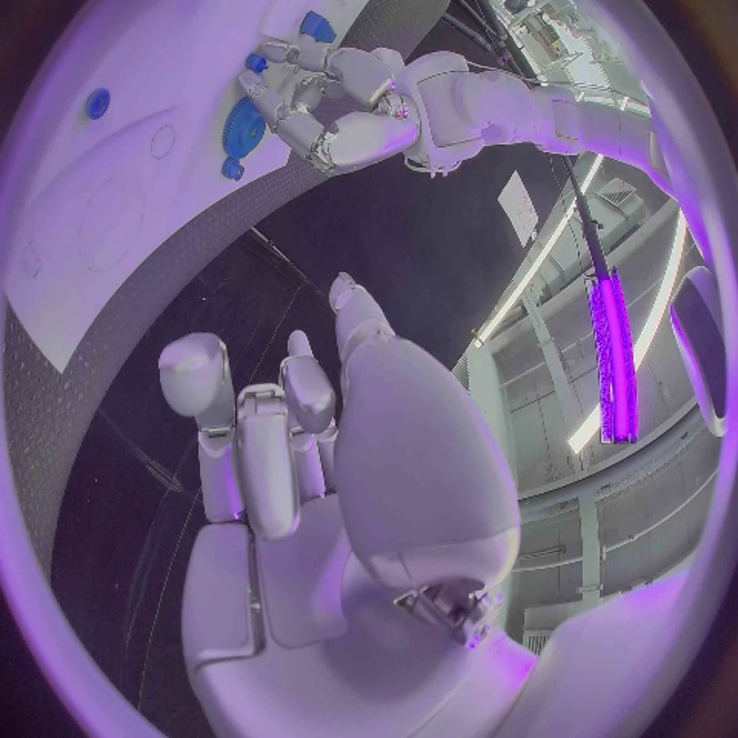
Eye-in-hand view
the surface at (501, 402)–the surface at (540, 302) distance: 1470 mm
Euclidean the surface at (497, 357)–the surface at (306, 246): 3184 mm
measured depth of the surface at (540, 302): 2499 mm
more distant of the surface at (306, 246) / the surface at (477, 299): the surface at (477, 299)
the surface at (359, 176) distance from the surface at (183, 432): 1096 mm
